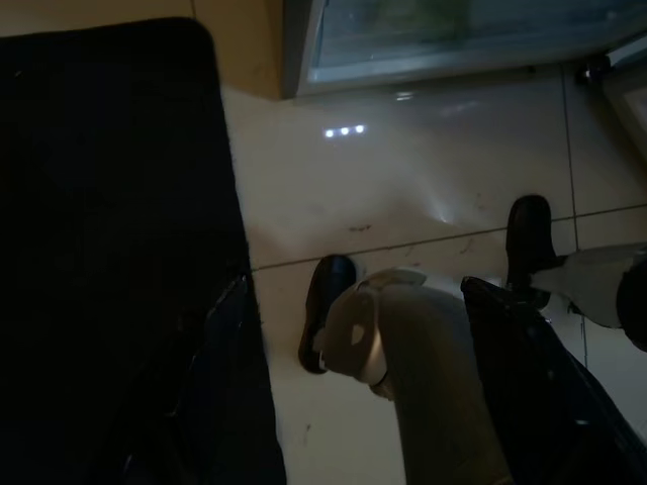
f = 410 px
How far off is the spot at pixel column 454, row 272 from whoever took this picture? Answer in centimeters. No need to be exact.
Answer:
63
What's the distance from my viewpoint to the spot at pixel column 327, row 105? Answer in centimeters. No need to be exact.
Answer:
59
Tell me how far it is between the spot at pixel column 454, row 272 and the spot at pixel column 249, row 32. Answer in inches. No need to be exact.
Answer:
18
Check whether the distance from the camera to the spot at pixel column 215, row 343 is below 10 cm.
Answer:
Yes
